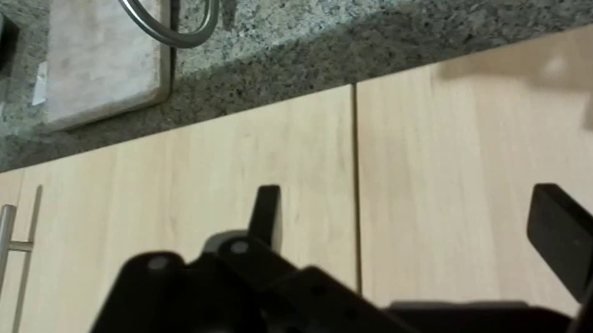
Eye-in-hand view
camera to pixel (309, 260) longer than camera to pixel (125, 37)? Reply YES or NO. NO
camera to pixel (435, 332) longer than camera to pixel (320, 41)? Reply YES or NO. NO
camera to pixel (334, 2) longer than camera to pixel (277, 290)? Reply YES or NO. YES
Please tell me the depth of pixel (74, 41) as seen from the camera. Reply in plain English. From the look of it, pixel (74, 41) is 103.0 centimetres from the camera.
